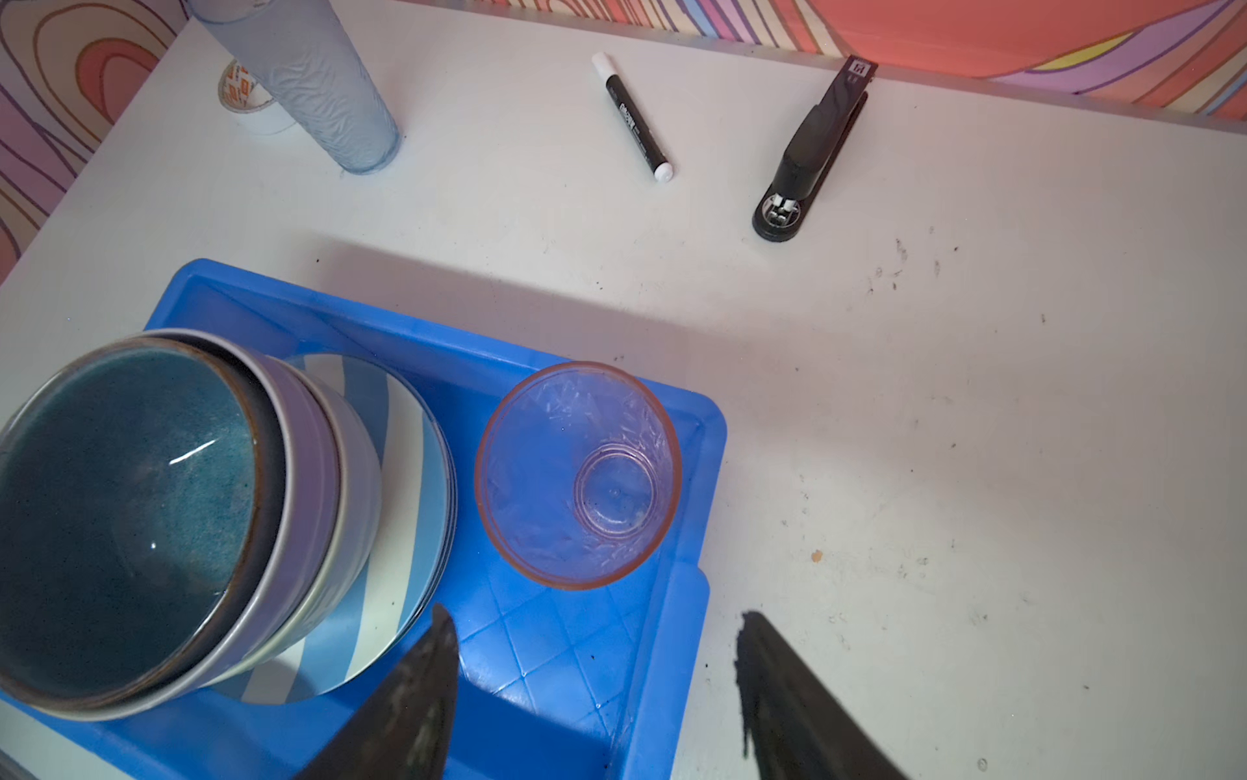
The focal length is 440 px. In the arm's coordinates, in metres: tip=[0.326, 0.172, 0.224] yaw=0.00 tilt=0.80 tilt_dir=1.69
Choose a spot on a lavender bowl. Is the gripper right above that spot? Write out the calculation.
Lavender bowl: at (304, 433)
Where the gripper would land: (634, 575)
Error right in the picture ≈ -0.139 m
Error up in the picture ≈ 0.064 m
Picture right, in the arm's axes = (cos(yaw), sin(yaw)) = (cos(0.00), sin(0.00)) = (1.000, 0.000)
Picture up, in the arm's axes = (-sin(yaw), cos(yaw)) = (0.000, 1.000)
Move = error right · picture right + error up · picture up = -0.139 · (1.000, 0.000) + 0.064 · (0.000, 1.000) = (-0.139, 0.064) m
Target = tip + move = (0.326, 0.172) + (-0.139, 0.064) = (0.187, 0.236) m
Length of the move = √((-0.139)² + 0.064²) = 0.153 m
Lined up (within 0.02 m)? 0.153 ≥ 0.02, so no
